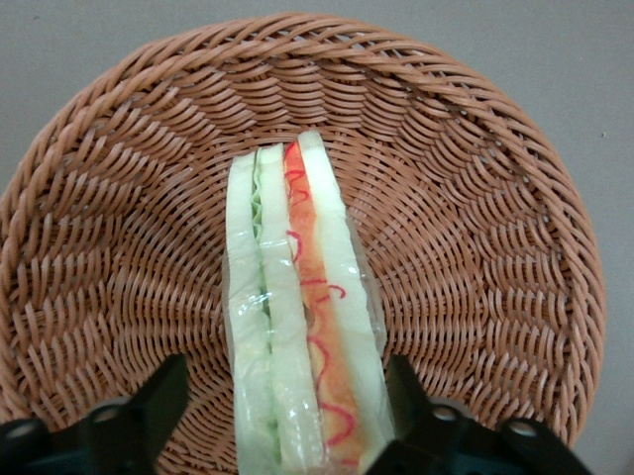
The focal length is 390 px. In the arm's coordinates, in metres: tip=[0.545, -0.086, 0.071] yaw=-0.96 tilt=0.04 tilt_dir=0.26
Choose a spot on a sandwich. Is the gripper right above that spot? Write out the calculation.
Sandwich: at (297, 317)
Where the gripper would land: (291, 365)
Offset right in the image ≈ 0.005 m
Offset up in the image ≈ 0.031 m
Image right, in the arm's axes = (cos(yaw), sin(yaw)) = (cos(-0.96), sin(-0.96)) = (0.574, -0.819)
Image up, in the arm's axes = (-sin(yaw), cos(yaw)) = (0.819, 0.574)
Move = offset right · image right + offset up · image up = 0.005 · (0.574, -0.819) + 0.031 · (0.819, 0.574) = (0.028, 0.014) m
Goal = tip + move = (0.545, -0.086) + (0.028, 0.014) = (0.573, -0.072) m
Distance to move = √(0.028² + 0.014²) = 0.031 m
Lined up (within 0.02 m)? 0.031 ≥ 0.02, so no
